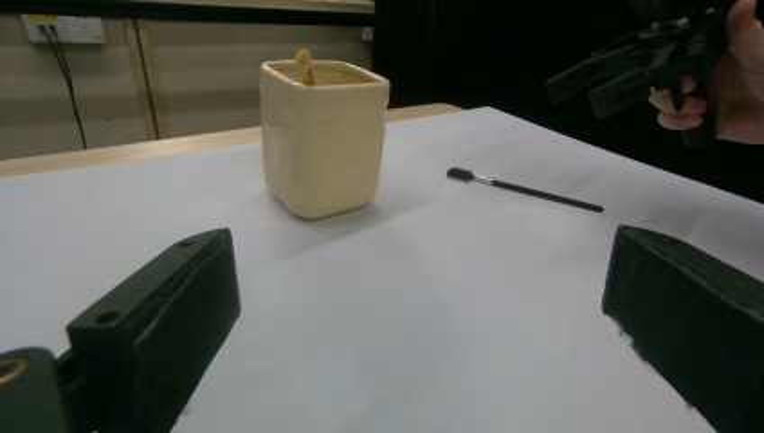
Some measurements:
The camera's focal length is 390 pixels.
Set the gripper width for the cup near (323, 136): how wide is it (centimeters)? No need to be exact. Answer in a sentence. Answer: The estimated width of the cup near (323, 136) is 10 centimeters.
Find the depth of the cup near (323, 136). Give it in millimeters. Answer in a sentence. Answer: The cup near (323, 136) lies at roughly 277 millimeters from the camera.
